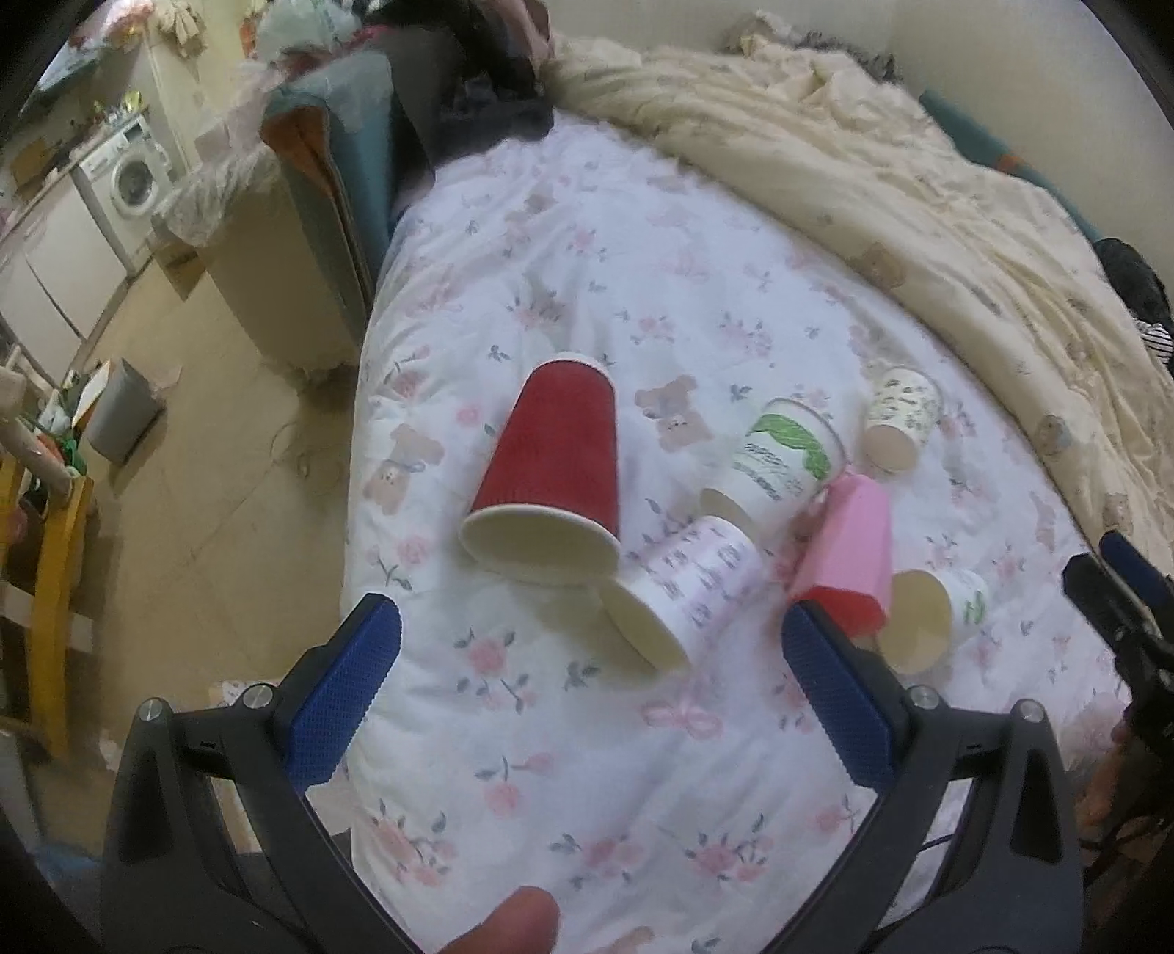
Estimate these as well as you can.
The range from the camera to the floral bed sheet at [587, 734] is twenty-two centimetres.
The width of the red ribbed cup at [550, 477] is seven centimetres.
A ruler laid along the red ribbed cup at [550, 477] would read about thirteen centimetres.
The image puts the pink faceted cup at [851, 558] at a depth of twenty-three centimetres.
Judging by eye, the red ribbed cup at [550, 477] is twenty-two centimetres from the camera.
